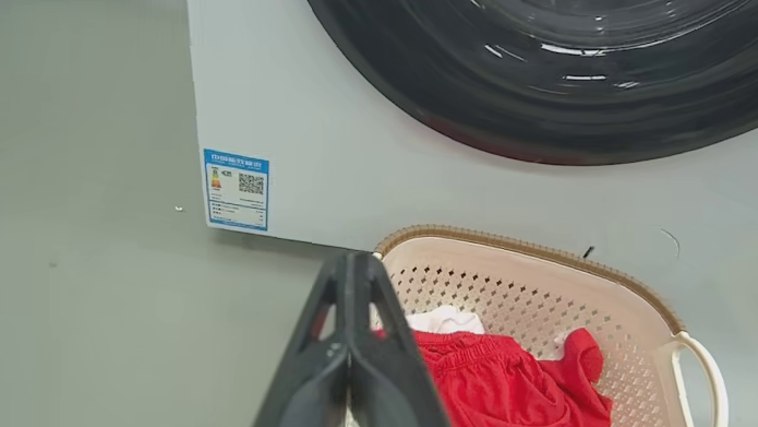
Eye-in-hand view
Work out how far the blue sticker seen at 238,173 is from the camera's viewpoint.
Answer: 0.557 meters
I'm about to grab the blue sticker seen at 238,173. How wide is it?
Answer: 0.069 meters
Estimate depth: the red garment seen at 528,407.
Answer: 0.469 meters
